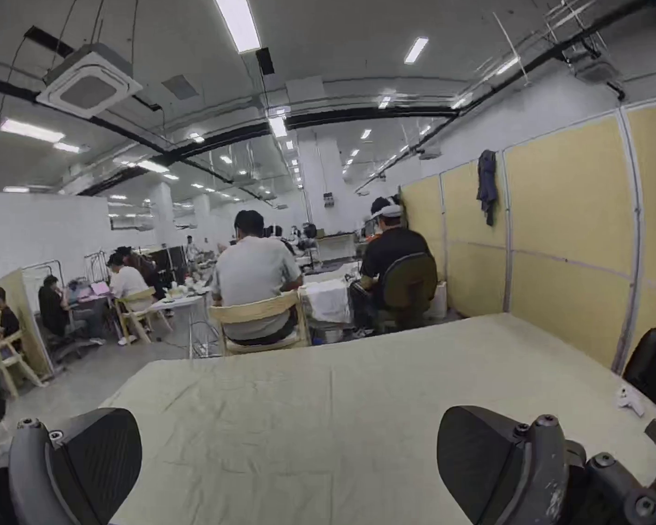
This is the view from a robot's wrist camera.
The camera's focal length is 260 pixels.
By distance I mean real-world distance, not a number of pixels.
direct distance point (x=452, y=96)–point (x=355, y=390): 842.5 centimeters
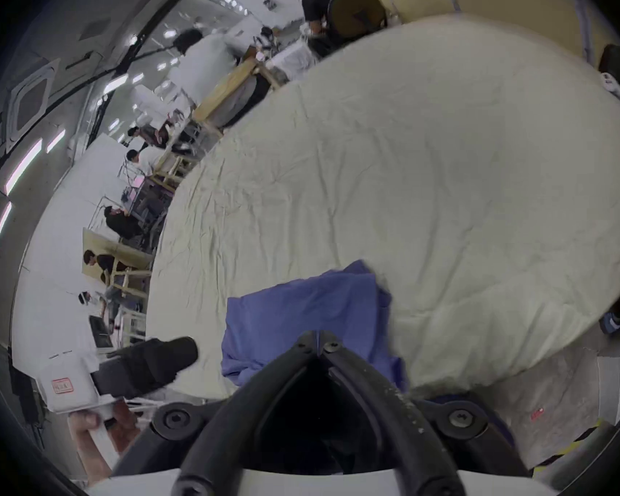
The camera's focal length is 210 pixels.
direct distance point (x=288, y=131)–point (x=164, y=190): 351.8 centimeters
